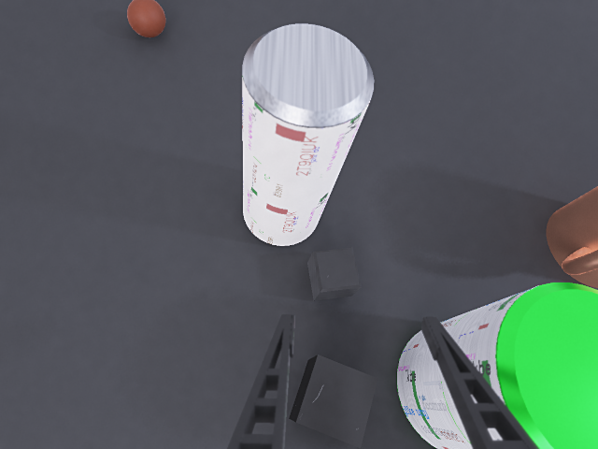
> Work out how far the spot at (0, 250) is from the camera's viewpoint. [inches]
It's roughly 9.3 inches from the lens.
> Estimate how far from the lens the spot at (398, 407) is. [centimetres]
Somewhere near 22.9 centimetres.
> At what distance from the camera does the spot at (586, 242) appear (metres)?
The camera is 0.258 metres from the spot at (586, 242).
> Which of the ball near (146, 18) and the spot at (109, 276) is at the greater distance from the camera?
That would be the ball near (146, 18).
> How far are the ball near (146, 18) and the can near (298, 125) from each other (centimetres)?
Around 23.0 centimetres.
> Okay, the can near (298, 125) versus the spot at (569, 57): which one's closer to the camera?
It looks like the can near (298, 125) is nearer.
